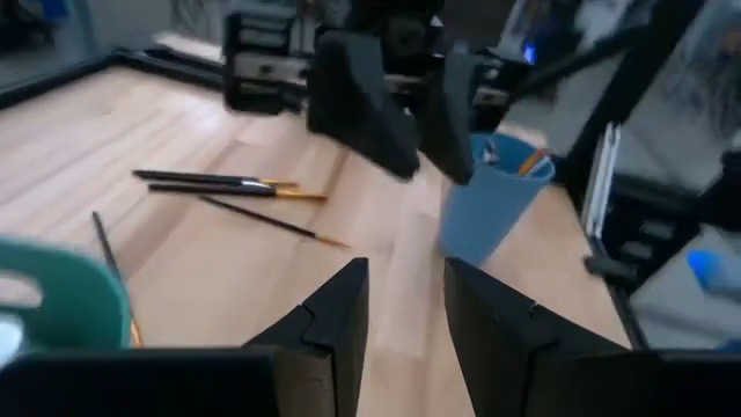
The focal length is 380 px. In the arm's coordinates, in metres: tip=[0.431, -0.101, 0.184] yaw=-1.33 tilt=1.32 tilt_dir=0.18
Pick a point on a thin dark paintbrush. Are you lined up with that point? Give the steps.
Thin dark paintbrush: pixel (210, 200)
Spot straight below the gripper: below the picture
Gap right in the picture ≈ -0.144 m
Gap up in the picture ≈ 0.244 m
Picture right, in the arm's axes = (cos(yaw), sin(yaw)) = (cos(-1.33), sin(-1.33)) = (0.238, -0.971)
Picture up, in the arm's axes = (-sin(yaw), cos(yaw)) = (0.971, 0.238)
Move = gap right × picture right + gap up × picture up = -0.144 × (0.238, -0.971) + 0.244 × (0.971, 0.238) = (0.203, 0.198) m
New position = tip + move = (0.431, -0.101) + (0.203, 0.198) = (0.634, 0.097) m
Distance to move = √(0.203² + 0.198²) = 0.284 m
Lined up (within 0.02 m)? 0.284 ≥ 0.02, so no
